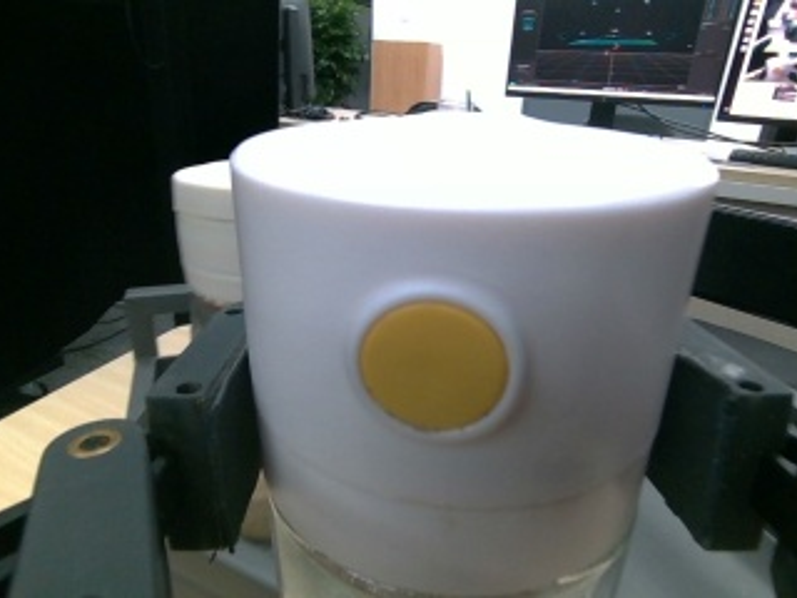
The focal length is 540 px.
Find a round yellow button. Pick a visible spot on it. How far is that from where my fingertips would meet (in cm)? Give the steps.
Where the fingertips would meet: at (435, 330), depth: about 11.2 cm
Round yellow button: at (434, 367), depth: about 5.7 cm
Forward = object depth - fingertip depth = 5.7 - 11.2 = -5.5 cm
Right of the fingertips: about -0.4 cm
Down from the fingertips: about 0.1 cm
Straight-line distance = sqrt(forward^2 + right^2 + down^2) = sqrt((-5.5)^2 + (-0.4)^2 + 0.1^2) = 5.5 cm
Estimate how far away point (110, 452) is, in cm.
6.4
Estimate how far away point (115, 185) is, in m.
1.501
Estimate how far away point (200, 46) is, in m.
1.416
